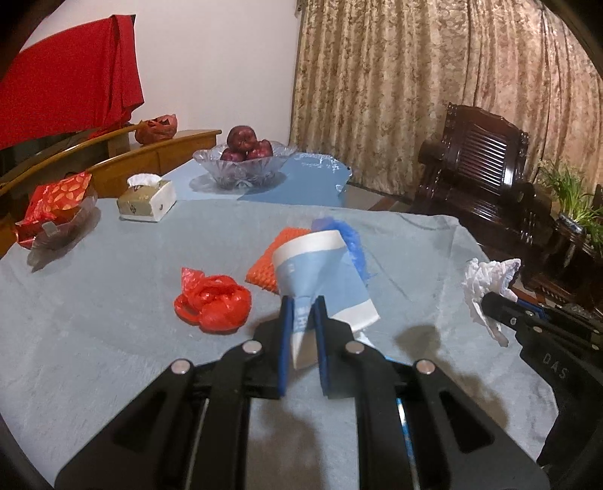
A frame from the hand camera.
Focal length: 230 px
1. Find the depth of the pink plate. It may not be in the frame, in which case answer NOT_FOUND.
NOT_FOUND
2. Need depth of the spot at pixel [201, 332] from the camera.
about 21.2 cm
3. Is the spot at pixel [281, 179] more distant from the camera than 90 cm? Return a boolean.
false
